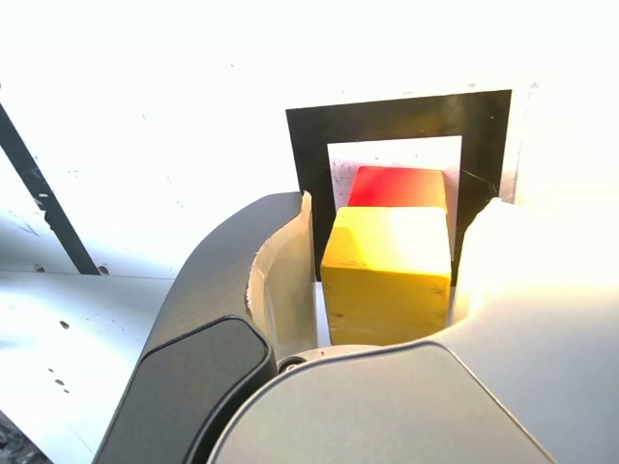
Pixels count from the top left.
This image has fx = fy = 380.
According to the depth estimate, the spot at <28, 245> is 28.5 cm from the camera.
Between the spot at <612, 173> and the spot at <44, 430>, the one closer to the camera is the spot at <612, 173>.
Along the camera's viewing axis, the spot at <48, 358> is 38.2 cm out.
